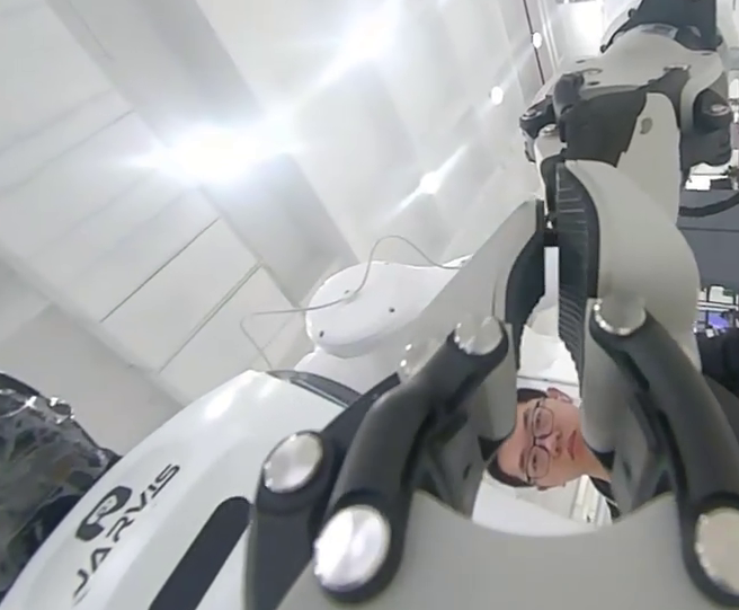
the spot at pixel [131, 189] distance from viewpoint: 384 centimetres
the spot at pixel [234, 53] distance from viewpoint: 376 centimetres
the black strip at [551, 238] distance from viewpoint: 11 centimetres
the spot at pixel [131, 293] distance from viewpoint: 402 centimetres
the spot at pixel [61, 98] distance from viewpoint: 349 centimetres
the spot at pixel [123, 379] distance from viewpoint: 422 centimetres
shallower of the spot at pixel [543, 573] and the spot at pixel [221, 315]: the spot at pixel [543, 573]
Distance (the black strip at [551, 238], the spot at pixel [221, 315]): 439 centimetres
